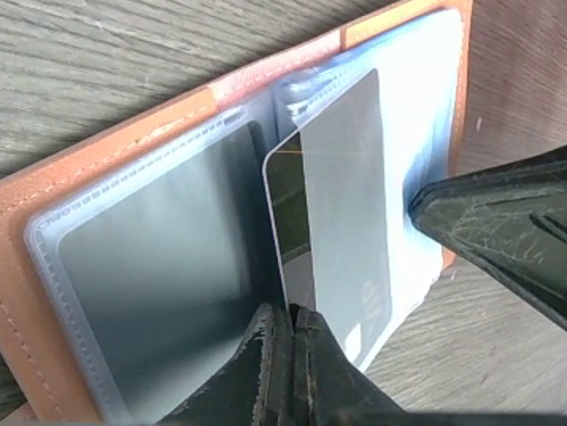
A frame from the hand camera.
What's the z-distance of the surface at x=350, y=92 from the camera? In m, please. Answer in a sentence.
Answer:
The surface at x=350, y=92 is at a depth of 0.150 m.
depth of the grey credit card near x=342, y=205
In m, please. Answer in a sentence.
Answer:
The camera sees the grey credit card near x=342, y=205 at a depth of 0.159 m.
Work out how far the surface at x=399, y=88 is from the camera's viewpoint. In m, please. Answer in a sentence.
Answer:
Measured from the camera, the surface at x=399, y=88 is 0.168 m away.
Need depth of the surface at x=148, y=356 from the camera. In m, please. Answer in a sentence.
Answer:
The surface at x=148, y=356 lies at roughly 0.128 m from the camera.
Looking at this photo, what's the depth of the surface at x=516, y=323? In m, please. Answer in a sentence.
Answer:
The distance from the camera to the surface at x=516, y=323 is 0.333 m.
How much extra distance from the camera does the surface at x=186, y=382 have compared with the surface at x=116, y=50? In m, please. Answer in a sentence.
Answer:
The front-to-back separation from the surface at x=116, y=50 back to the surface at x=186, y=382 is 0.022 m.
